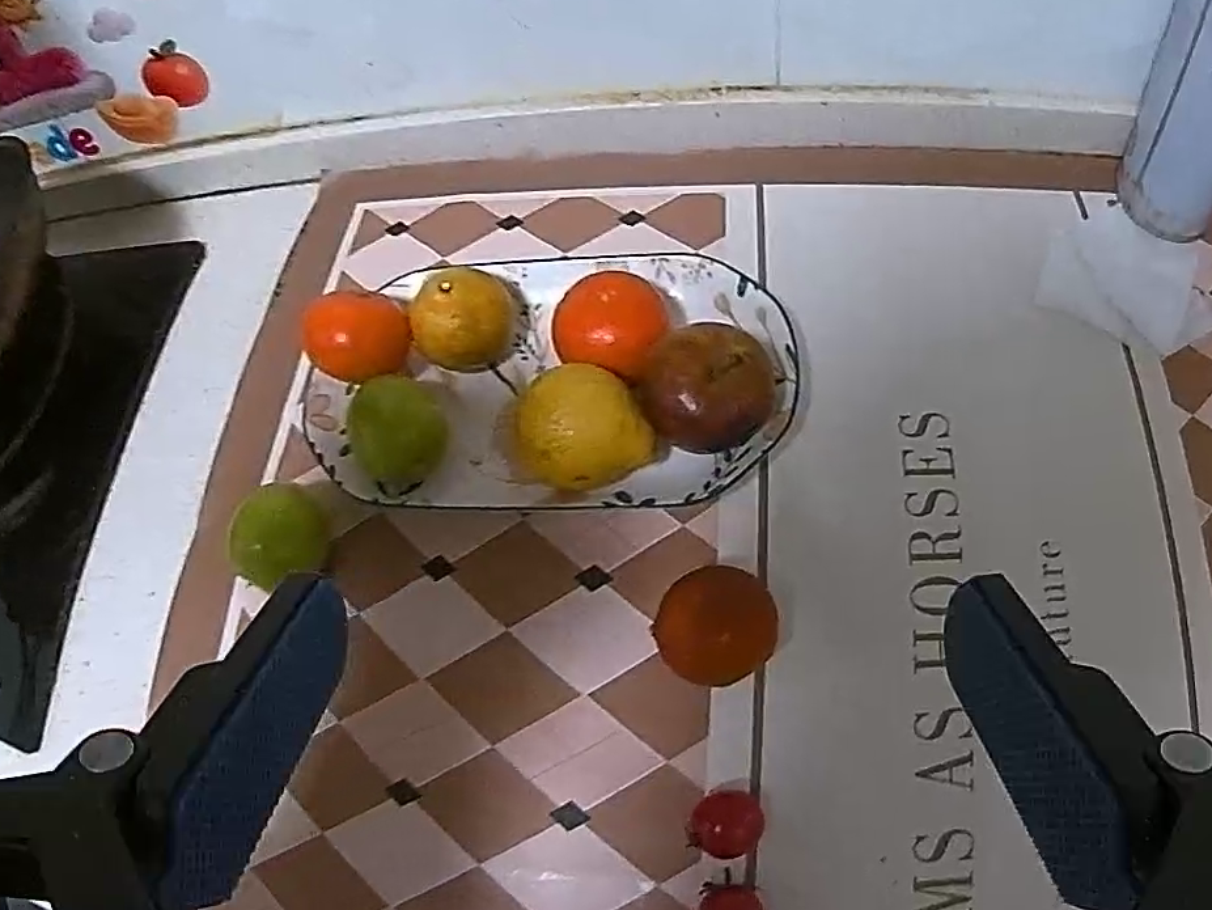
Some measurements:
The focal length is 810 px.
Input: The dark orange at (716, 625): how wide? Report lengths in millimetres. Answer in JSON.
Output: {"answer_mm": 53}
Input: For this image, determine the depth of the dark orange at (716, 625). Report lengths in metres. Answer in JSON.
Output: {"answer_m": 0.327}
